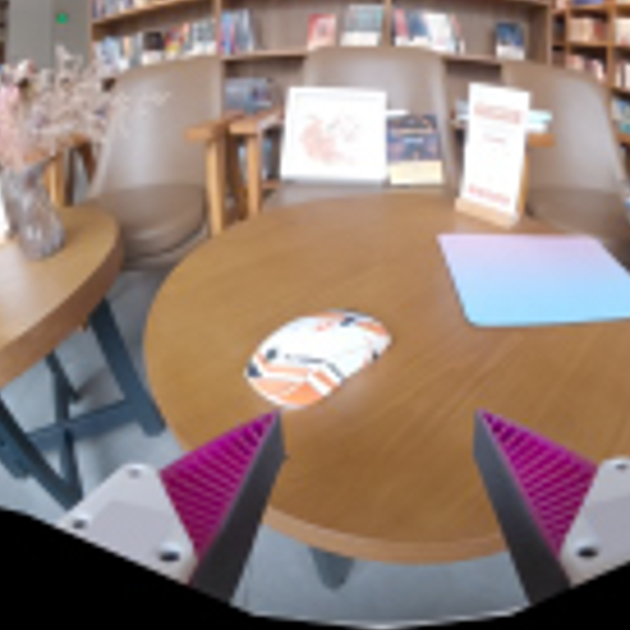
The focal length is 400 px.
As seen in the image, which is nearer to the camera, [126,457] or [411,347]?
[411,347]

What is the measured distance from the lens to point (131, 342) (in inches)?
47.25

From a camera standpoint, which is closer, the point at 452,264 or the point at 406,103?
the point at 452,264

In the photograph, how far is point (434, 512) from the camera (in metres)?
0.228

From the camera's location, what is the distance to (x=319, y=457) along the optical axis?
272 millimetres

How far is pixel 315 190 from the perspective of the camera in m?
1.002

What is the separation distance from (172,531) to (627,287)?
53.5cm

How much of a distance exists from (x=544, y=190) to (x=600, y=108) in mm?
434

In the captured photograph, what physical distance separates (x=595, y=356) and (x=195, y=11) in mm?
2438

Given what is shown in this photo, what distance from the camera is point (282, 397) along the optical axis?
0.308 m

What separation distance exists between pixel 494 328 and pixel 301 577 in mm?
579

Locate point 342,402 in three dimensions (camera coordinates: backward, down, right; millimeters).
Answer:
(-314, 69, 20)

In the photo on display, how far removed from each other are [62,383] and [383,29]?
1953 millimetres

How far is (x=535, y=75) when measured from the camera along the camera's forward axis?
37.79 inches

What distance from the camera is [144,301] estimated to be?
1389 millimetres

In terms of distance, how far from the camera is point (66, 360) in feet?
3.619

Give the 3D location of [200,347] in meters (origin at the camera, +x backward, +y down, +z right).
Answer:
(-0.375, 0.032, -0.111)

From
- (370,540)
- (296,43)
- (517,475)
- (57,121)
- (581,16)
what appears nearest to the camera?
(517,475)

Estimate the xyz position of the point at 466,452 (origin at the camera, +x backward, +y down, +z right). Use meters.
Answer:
(-0.262, 0.102, 0.104)

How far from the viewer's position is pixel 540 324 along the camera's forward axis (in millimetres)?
367

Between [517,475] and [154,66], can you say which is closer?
[517,475]

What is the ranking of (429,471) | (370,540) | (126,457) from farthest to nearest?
1. (126,457)
2. (429,471)
3. (370,540)

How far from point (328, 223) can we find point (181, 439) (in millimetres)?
400
